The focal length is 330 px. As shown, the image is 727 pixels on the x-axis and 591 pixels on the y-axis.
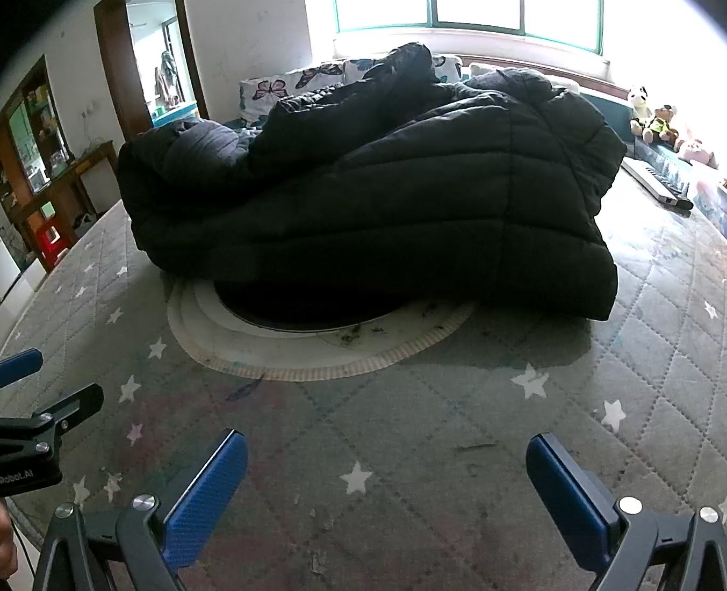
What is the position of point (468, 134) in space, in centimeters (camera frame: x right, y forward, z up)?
(6.8, 19.6, 11.1)

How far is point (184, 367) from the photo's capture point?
234mm

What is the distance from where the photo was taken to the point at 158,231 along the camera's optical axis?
282 mm

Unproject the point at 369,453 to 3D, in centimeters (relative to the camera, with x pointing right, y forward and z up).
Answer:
(0.3, 17.1, -8.8)

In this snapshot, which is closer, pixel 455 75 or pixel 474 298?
pixel 474 298

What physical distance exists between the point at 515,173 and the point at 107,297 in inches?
17.94

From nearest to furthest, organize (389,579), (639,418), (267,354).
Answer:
(389,579) < (639,418) < (267,354)

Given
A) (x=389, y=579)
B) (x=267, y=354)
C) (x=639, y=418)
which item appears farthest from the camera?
(x=267, y=354)

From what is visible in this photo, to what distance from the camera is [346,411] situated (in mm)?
193

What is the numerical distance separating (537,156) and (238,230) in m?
0.23

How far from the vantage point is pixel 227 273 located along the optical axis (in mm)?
269

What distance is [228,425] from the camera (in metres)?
0.19

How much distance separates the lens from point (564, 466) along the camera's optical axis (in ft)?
0.24

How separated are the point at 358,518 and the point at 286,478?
0.05 meters

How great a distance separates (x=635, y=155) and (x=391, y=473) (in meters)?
2.28

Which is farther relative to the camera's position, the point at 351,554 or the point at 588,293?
the point at 588,293

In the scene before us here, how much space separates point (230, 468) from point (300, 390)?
4.52 inches

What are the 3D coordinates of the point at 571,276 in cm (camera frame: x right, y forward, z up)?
(13.6, 18.7, 1.6)

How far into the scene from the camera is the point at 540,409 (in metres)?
0.17

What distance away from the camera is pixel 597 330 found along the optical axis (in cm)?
20.9

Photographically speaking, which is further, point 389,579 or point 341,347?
point 341,347

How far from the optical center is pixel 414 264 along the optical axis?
0.22 meters

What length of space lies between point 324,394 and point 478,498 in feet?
0.37
